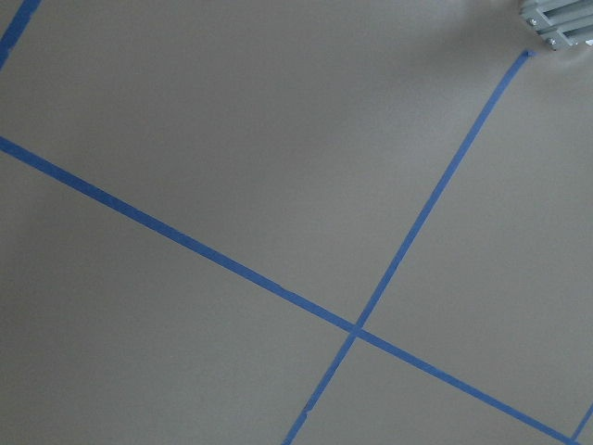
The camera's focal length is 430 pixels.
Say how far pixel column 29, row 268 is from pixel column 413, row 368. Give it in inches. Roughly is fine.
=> Best guess: 16 inches.
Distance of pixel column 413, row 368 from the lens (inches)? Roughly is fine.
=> Close to 19 inches.
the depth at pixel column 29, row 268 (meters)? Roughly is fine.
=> Looks like 0.36 meters.
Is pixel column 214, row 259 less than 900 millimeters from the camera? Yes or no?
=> yes
